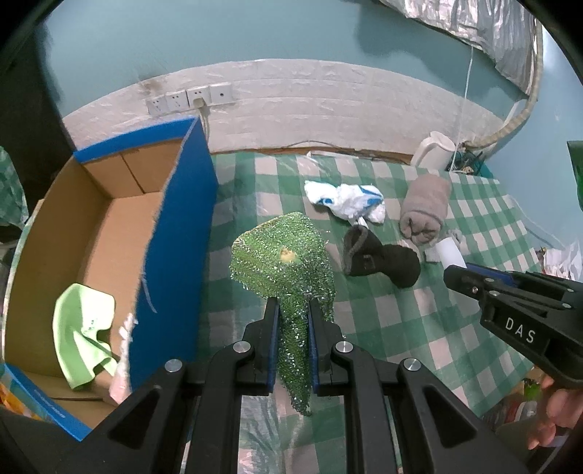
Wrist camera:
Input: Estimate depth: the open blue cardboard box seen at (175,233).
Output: 16 cm
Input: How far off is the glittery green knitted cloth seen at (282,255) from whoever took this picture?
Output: 12 cm
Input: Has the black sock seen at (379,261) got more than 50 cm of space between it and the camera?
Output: no
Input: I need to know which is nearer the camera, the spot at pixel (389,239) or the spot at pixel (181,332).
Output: the spot at pixel (181,332)
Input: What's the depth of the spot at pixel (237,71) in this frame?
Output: 56 cm
